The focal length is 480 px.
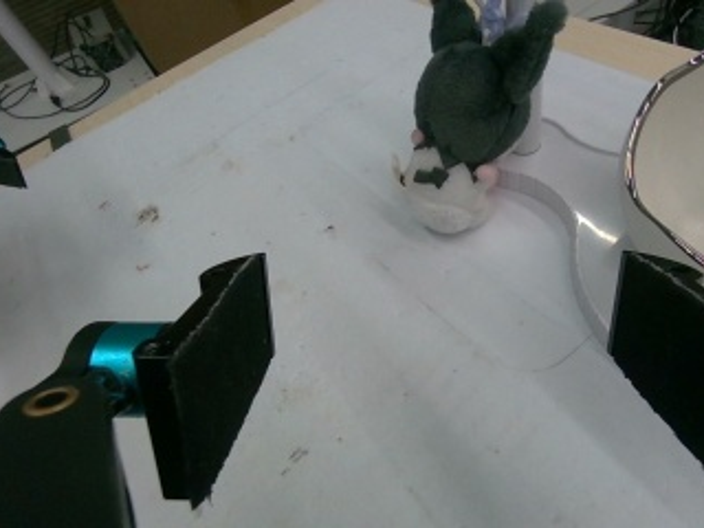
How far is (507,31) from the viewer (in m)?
0.213

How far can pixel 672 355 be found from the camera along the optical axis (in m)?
0.081

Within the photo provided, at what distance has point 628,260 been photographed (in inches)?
3.71

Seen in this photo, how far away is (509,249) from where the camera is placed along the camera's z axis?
26.7cm

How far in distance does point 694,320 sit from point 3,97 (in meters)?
2.532

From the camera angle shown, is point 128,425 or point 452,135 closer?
point 452,135

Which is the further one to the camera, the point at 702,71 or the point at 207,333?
the point at 702,71

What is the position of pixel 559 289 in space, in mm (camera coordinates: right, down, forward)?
(110, 13, 244)

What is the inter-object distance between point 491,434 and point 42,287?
1.077 feet

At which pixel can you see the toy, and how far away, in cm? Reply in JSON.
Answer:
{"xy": [476, 100], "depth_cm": 22.5}

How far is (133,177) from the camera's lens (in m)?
0.420

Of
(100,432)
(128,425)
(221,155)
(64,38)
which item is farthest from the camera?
(64,38)

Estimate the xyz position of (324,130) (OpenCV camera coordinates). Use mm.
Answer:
(-21, -108, 390)

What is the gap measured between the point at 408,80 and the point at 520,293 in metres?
0.235

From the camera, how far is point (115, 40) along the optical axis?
1964 millimetres

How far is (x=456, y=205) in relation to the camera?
0.260m

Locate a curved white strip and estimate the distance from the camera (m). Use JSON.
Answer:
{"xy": [575, 232], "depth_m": 0.250}

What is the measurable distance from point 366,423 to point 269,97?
32.6cm

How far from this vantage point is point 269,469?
0.748 feet
